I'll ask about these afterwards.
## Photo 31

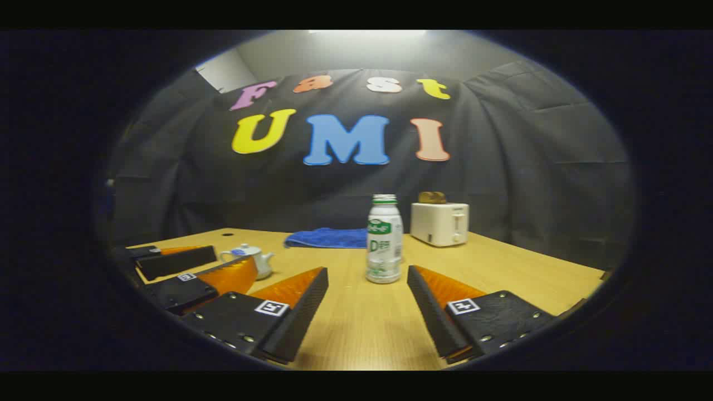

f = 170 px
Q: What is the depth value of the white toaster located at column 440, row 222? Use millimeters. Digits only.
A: 487
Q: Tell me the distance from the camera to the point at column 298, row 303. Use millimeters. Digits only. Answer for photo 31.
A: 81
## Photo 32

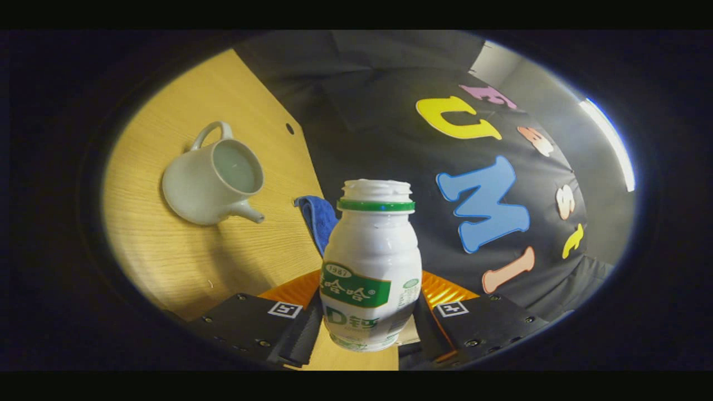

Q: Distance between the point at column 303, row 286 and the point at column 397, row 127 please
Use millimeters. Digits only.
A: 643
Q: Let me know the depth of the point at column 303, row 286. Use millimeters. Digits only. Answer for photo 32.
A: 106
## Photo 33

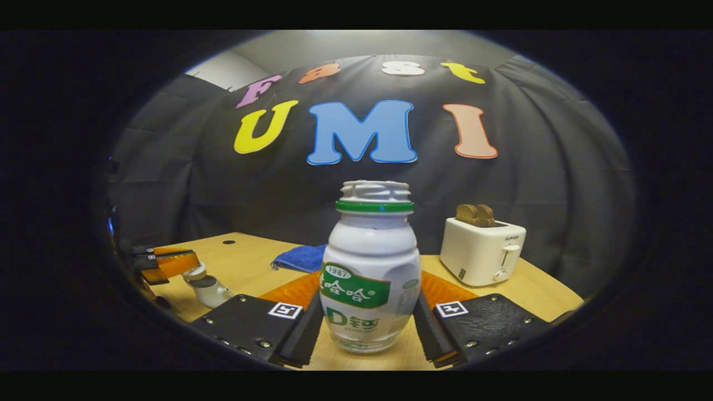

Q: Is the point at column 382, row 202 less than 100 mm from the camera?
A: Yes.
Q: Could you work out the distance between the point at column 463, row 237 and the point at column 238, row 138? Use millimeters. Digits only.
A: 1045
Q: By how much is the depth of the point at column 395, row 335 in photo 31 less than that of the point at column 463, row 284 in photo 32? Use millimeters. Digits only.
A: 357
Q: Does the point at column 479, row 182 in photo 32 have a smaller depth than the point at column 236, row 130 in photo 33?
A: Yes.
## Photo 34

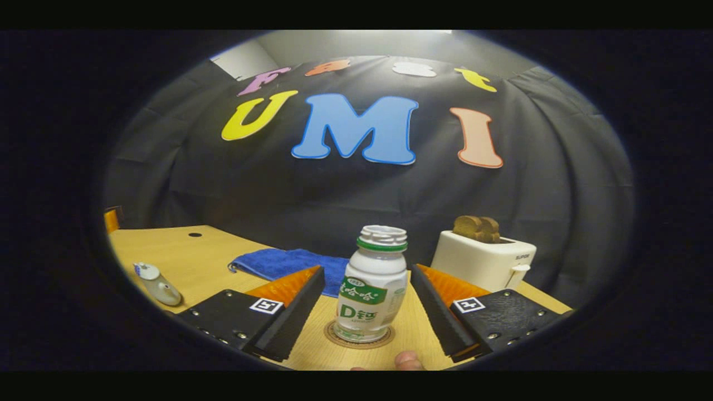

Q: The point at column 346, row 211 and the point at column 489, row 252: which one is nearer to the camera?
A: point at column 489, row 252
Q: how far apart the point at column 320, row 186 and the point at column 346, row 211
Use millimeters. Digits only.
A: 111
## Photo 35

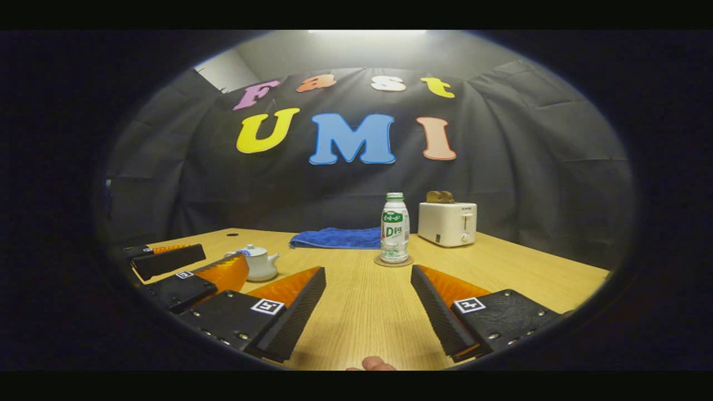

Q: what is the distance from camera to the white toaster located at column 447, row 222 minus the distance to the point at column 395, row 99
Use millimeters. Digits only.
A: -161
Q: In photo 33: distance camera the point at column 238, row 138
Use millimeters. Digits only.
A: 604
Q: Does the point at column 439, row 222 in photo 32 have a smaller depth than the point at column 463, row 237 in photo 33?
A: No.
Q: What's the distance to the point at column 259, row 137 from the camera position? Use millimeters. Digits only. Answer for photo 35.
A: 656
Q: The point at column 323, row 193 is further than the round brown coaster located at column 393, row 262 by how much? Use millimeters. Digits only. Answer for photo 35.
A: 331
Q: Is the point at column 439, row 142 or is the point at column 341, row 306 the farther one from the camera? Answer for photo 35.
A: point at column 439, row 142
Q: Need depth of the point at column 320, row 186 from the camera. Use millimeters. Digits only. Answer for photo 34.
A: 475
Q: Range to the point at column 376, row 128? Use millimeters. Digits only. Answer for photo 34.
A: 438
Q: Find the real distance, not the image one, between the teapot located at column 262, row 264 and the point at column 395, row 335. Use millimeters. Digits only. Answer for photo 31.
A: 264
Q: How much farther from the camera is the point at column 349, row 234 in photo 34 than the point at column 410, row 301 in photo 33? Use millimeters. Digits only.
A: 389
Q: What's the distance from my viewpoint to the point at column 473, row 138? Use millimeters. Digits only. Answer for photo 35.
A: 636
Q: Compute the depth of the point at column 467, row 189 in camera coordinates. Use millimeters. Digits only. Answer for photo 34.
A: 424
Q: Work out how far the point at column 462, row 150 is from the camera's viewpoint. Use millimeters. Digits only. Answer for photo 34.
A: 412
